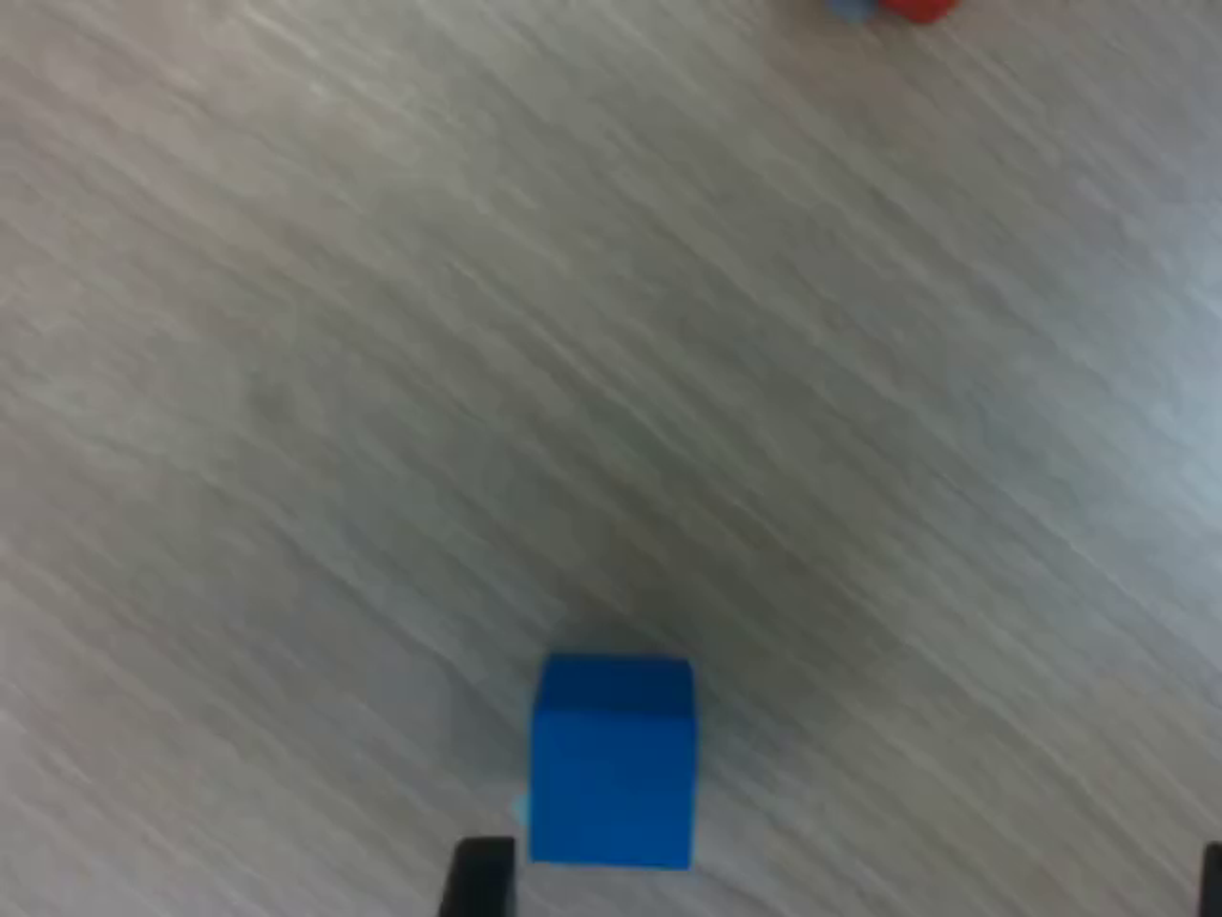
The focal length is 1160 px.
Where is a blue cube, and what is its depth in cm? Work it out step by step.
Pixel: (613, 730)
Endpoints: (610, 864), (617, 658)
Apparent size = √((617 - 610)² + (864 - 658)²) = 206 px
Physical size ≈ 3.3 cm
Depth = focal length × physical size / apparent size = 1160 × 3.3 / 206 = 18.6 cm
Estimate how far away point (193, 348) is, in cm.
19.4
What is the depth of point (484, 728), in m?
0.206
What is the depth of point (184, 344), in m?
0.194
